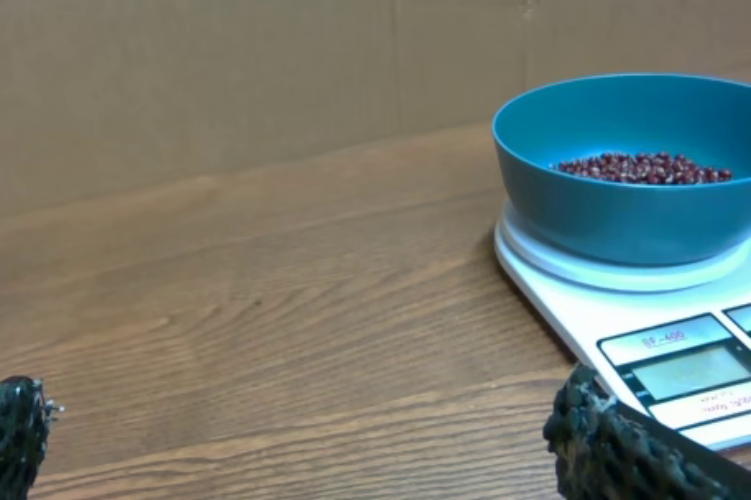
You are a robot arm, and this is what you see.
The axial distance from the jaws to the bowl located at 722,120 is 26.9 cm.
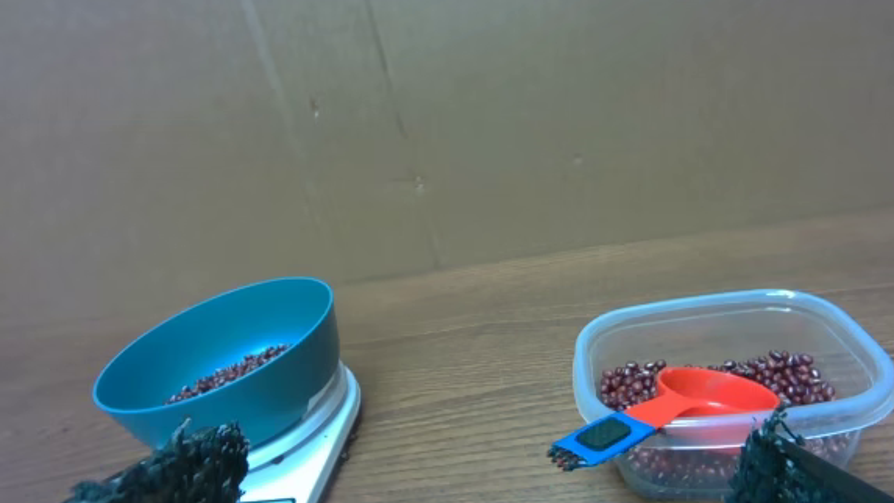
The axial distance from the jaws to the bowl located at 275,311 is 31.7 cm.
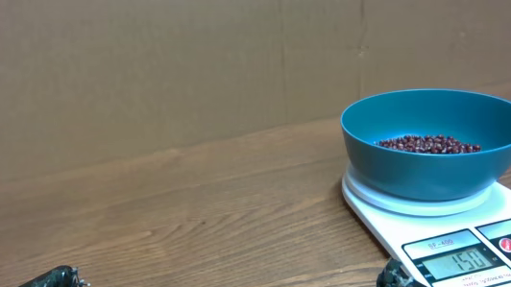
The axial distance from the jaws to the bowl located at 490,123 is 24.8 cm.
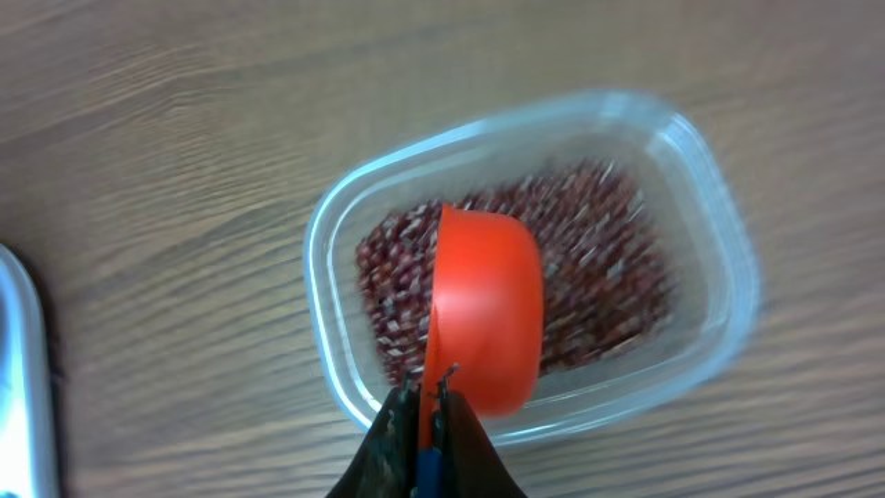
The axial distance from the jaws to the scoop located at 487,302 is 2.5 cm.
